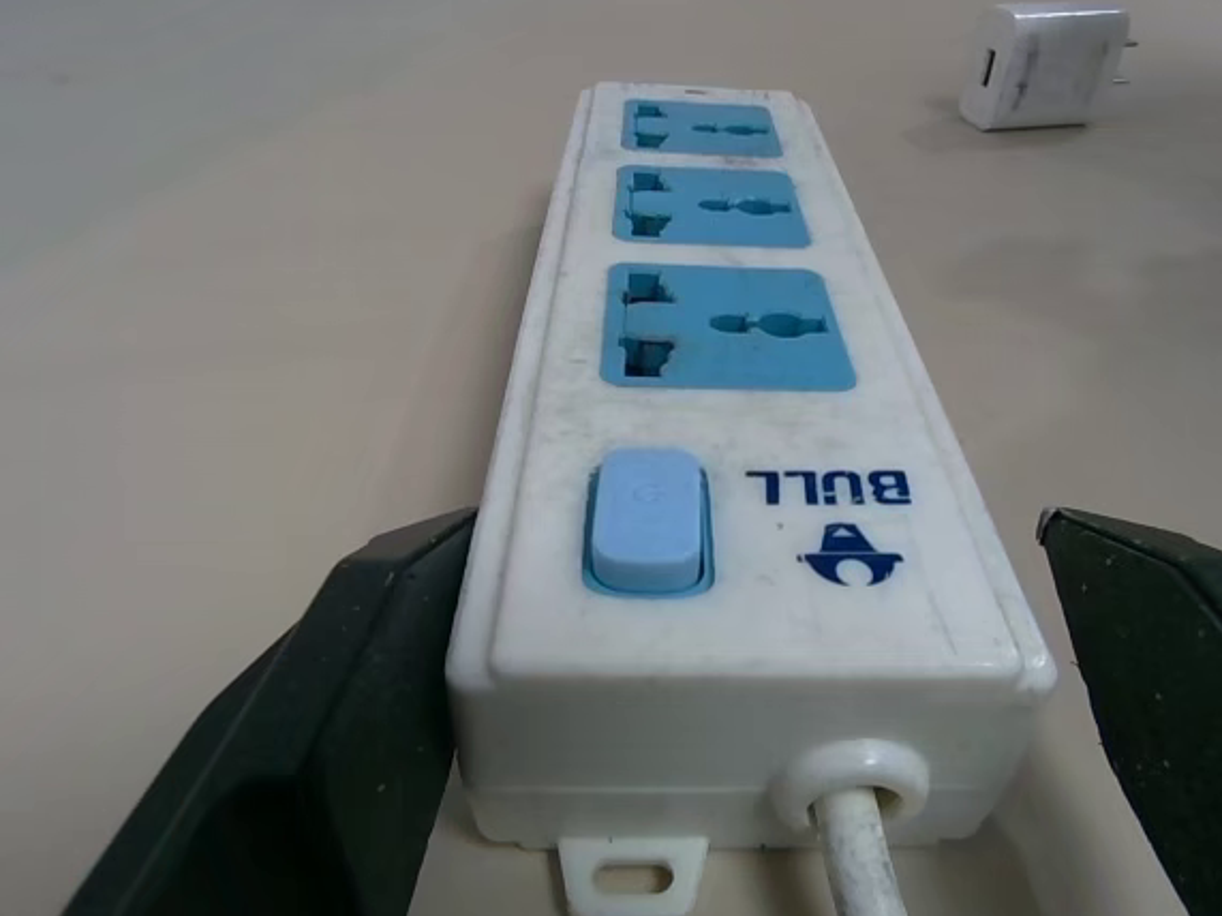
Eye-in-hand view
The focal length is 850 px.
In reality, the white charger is 5.0 centimeters wide.
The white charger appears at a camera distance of 27.9 centimeters.
